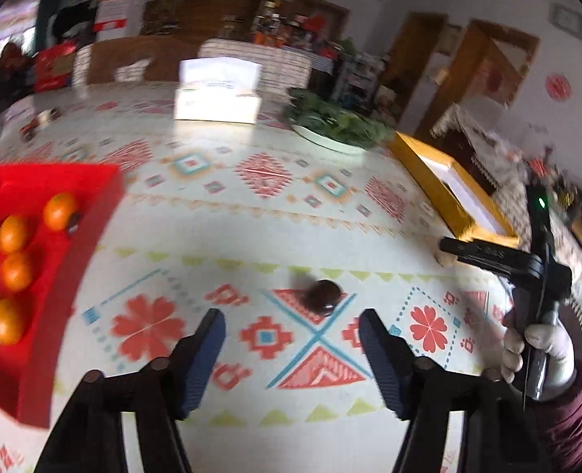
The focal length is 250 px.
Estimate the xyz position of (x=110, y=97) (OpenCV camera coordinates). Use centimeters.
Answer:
(-40.9, -32.1, 39.6)

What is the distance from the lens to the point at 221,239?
8.52 inches

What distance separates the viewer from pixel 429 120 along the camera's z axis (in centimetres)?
232.6

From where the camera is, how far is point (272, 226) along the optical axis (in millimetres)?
246

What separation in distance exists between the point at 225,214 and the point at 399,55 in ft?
13.365

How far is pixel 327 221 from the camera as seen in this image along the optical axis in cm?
27.6

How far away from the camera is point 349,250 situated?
254 mm

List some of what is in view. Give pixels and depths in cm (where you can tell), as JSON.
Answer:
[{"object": "red box", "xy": [53, 252]}, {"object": "dark fruit", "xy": [323, 296], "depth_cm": 18.3}]

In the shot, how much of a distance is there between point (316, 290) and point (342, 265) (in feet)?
0.187

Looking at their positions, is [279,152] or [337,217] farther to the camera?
[279,152]

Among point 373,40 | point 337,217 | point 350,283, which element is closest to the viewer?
point 350,283

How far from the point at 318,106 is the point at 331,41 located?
2660 mm

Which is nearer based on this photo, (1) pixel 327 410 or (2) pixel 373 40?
(1) pixel 327 410

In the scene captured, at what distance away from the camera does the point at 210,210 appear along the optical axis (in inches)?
9.36

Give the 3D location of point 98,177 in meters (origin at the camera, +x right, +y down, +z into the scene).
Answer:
(-0.196, -0.062, 0.196)

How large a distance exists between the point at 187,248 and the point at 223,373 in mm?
107

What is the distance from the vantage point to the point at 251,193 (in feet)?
0.900

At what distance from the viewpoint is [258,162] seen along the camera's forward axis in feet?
1.060
